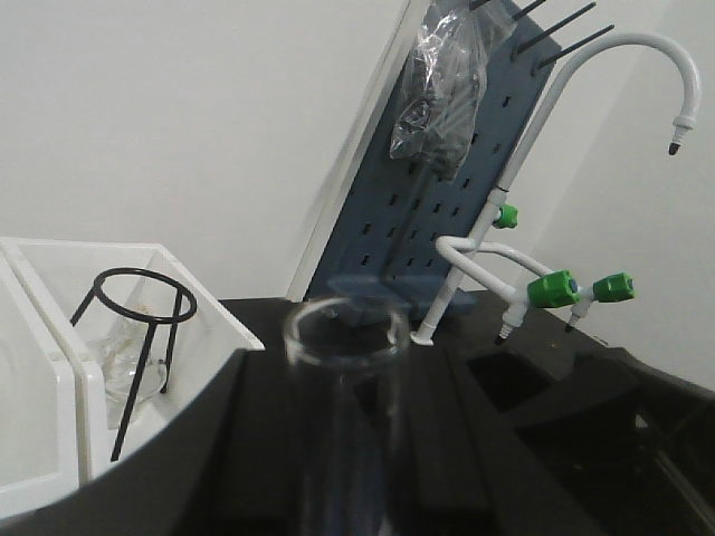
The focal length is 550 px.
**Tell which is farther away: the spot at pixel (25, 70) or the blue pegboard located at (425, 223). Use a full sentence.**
Comparing the spot at pixel (25, 70) with the blue pegboard located at (425, 223), the object at greater depth is the blue pegboard located at (425, 223).

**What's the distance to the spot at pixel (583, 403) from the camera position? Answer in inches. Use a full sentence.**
The spot at pixel (583, 403) sits 8.3 inches from the camera.

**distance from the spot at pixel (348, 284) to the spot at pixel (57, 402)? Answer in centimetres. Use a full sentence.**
The 3D distance between the spot at pixel (348, 284) and the spot at pixel (57, 402) comes to 58.4 centimetres.

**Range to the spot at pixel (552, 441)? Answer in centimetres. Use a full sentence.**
From the lens, the spot at pixel (552, 441) is about 21.3 centimetres away.

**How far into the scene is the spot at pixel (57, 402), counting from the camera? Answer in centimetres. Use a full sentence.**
In this image, the depth of the spot at pixel (57, 402) is roughly 35.4 centimetres.

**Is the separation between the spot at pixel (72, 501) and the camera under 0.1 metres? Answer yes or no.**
yes

